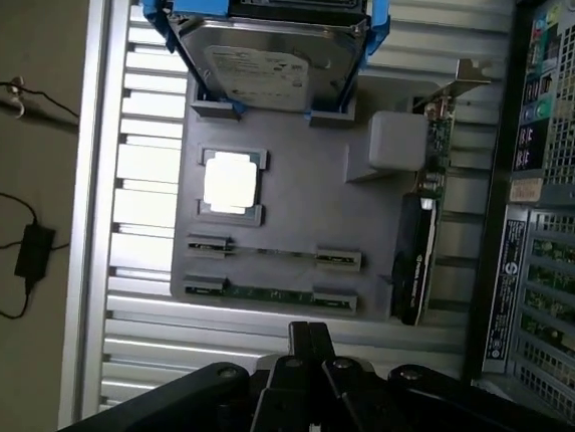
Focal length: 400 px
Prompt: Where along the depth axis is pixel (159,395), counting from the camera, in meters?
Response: approx. 0.090 meters

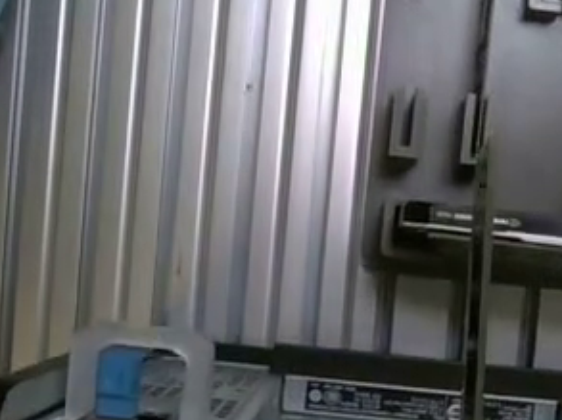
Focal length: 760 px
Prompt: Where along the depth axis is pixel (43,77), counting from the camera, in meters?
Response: approx. 0.427 meters

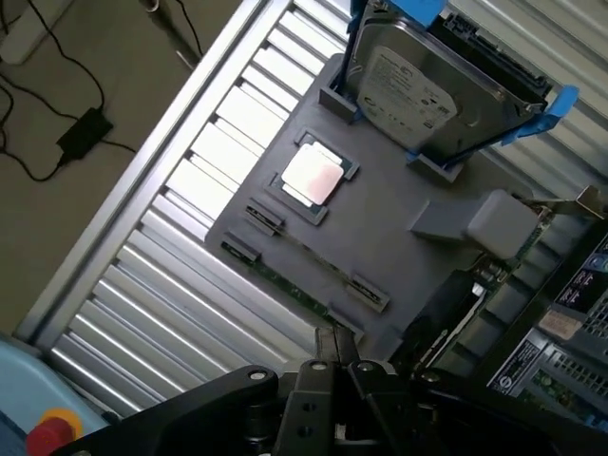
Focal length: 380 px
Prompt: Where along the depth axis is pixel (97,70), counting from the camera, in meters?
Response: approx. 1.177 meters

